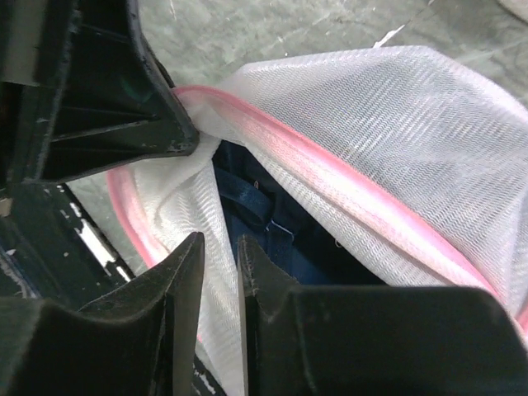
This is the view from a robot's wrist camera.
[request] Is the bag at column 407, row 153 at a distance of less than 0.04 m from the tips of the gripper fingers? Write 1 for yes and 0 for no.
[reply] 0
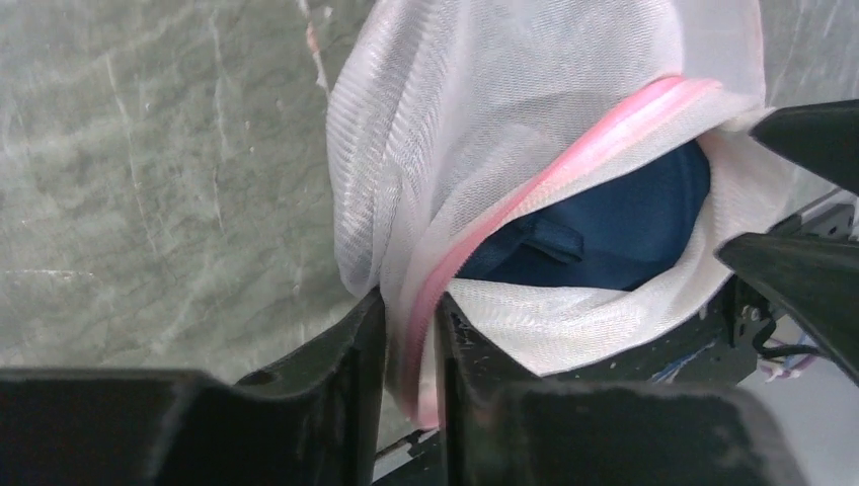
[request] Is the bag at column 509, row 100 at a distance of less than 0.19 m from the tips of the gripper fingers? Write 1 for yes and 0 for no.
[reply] 1
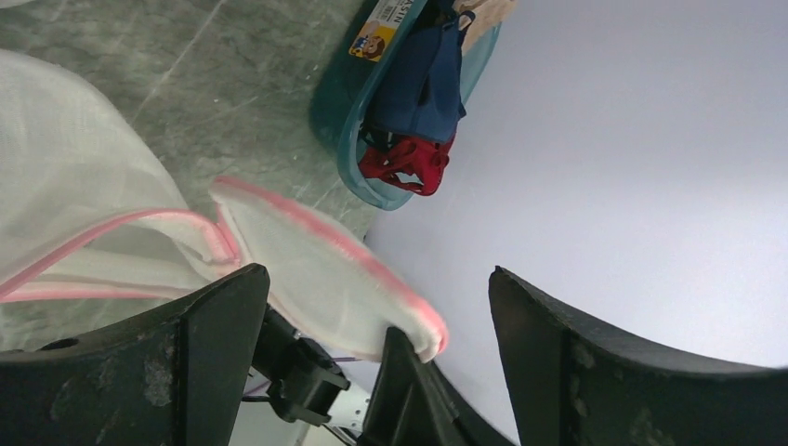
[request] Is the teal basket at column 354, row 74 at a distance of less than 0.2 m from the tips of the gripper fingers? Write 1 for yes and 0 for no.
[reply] 0
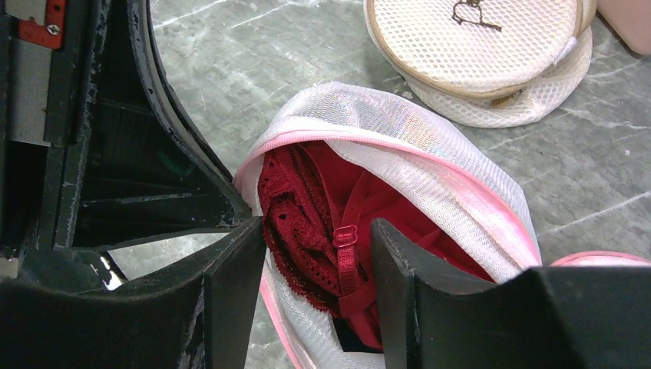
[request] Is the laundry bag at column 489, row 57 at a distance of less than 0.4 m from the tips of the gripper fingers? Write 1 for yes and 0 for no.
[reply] 1
